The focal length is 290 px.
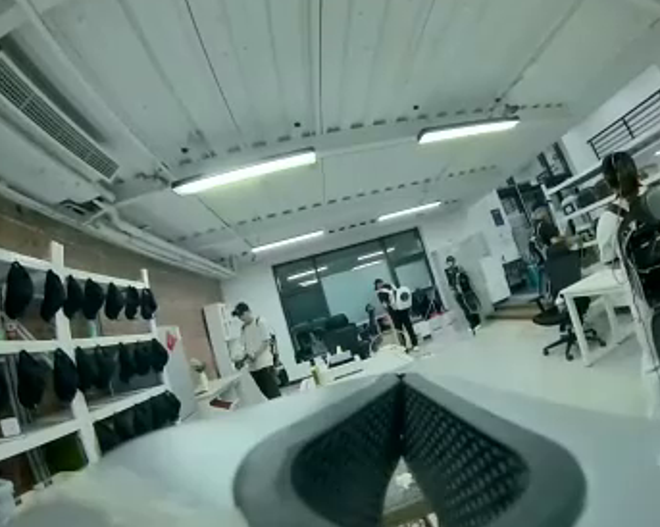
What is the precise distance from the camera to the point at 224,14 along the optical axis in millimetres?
1271

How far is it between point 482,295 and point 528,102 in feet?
12.182

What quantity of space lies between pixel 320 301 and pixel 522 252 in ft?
13.230

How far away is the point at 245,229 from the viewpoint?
179.78 inches

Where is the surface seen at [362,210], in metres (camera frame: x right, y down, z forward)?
(0.536, -0.885, 4.799)

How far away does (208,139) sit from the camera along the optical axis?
2.349m

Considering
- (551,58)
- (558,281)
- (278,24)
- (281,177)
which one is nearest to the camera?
(278,24)

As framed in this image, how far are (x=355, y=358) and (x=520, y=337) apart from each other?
9.563 feet

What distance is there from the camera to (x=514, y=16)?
139.4 cm

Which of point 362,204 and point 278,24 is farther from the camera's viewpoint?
point 362,204

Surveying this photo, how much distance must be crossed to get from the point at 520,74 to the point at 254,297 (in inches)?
208.02

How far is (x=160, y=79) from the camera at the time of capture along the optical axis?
5.227 feet

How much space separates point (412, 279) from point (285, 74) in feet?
13.639

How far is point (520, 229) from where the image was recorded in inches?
194.79

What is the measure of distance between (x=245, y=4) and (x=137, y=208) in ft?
8.884

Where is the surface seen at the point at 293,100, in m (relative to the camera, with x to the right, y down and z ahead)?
(-0.332, -1.277, 2.127)

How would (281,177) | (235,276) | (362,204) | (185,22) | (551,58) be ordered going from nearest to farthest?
(185,22) < (551,58) < (281,177) < (362,204) < (235,276)

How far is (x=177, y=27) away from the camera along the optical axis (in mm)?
1271

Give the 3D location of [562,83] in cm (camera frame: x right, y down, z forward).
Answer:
(253.2, -201.5, 220.4)

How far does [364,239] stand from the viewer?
529.7 cm

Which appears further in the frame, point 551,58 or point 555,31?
point 551,58

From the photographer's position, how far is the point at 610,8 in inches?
44.27

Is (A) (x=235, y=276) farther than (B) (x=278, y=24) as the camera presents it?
Yes
